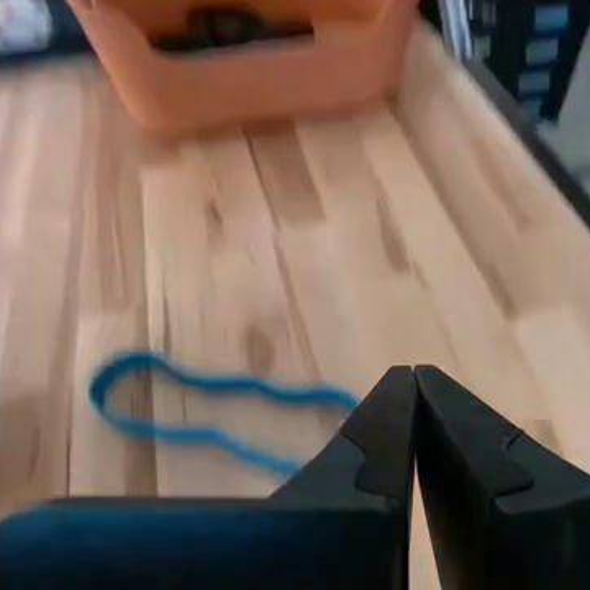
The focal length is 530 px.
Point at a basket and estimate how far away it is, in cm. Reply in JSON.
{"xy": [276, 79], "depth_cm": 43.6}
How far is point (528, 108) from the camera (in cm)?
73.2
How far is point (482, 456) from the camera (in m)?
0.067
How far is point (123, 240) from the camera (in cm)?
38.2
